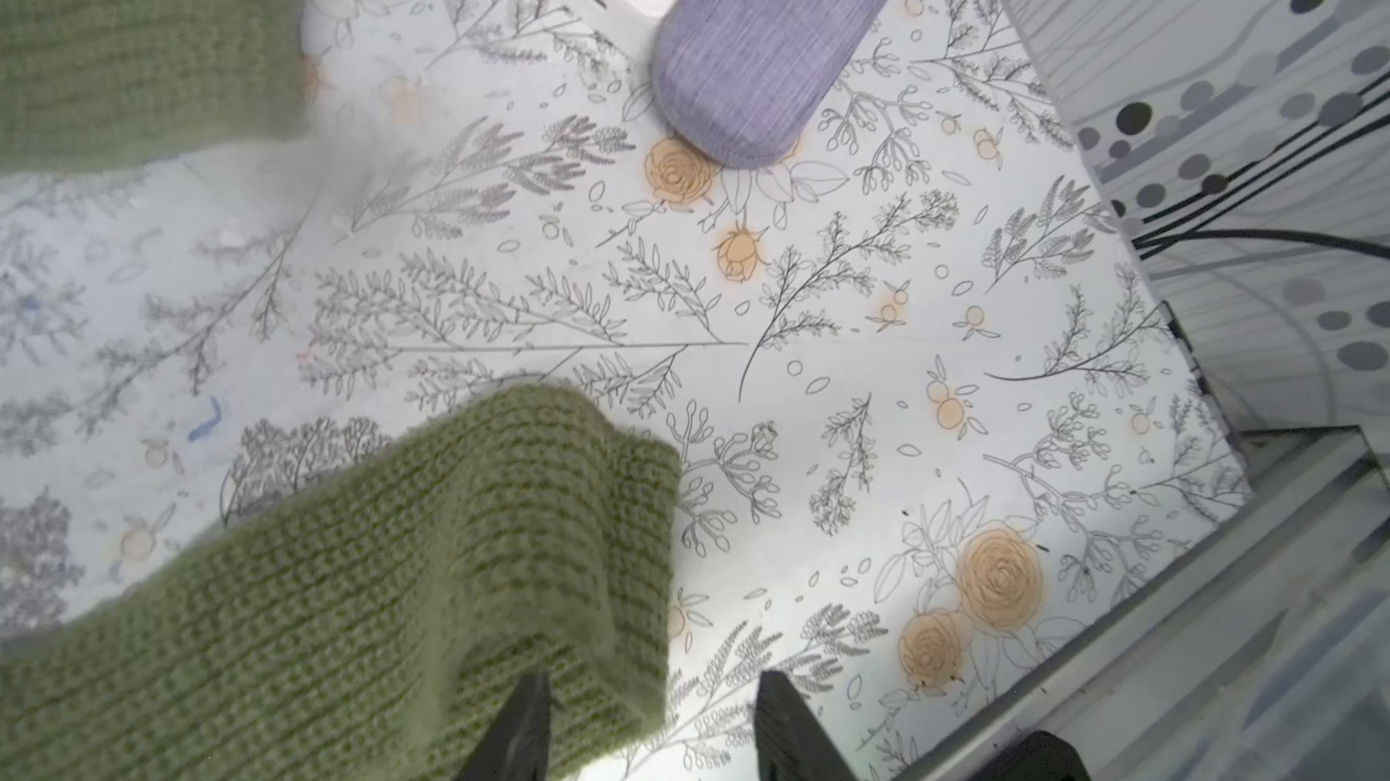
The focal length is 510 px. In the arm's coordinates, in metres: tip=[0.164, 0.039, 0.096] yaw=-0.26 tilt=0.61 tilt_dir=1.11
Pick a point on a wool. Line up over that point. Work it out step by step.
Wool: at (257, 711)
Where the gripper would land: (622, 595)
Error right in the image ≈ -0.111 m
Error up in the image ≈ -0.026 m
Image right, in the arm's axes = (cos(yaw), sin(yaw)) = (cos(-0.26), sin(-0.26)) = (0.966, -0.257)
Image up, in the arm's axes = (-sin(yaw), cos(yaw)) = (0.257, 0.966)
Move = error right * image right + error up * image up = -0.111 * (0.966, -0.257) + (-0.026) * (0.257, 0.966) = (-0.114, 0.003) m
Goal = tip + move = (0.164, 0.039) + (-0.114, 0.003) = (0.050, 0.042) m
Distance to move = sqrt((-0.114)^2 + 0.003^2) = 0.114 m
Lined up before moving (within 0.02 m)? 0.114 >= 0.02, so no
